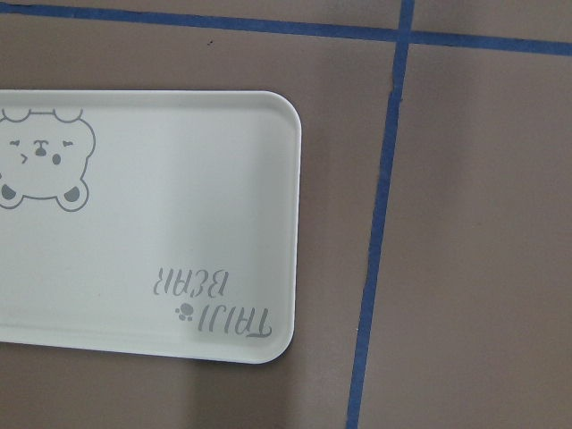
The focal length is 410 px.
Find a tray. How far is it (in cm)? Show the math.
Location: (149, 201)
Edges: (149, 353), (150, 91)
Apparent span = sqrt((150 - 149)^2 + (353 - 91)^2) = 262 px
True span ≈ 22.5 cm
Distance = focal length * true span / apparent span = 410 * 22.5 / 262 = 35.2 cm
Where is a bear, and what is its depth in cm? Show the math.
Location: (46, 149)
Edges: (47, 111), (47, 198)
Apparent span = 198 - 111 = 87 px
True span ≈ 7.8 cm
Distance = focal length * true span / apparent span = 410 * 7.8 / 87 = 36.8 cm
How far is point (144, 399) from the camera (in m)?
0.363
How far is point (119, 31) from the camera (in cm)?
36.1
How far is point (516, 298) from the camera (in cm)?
32.8
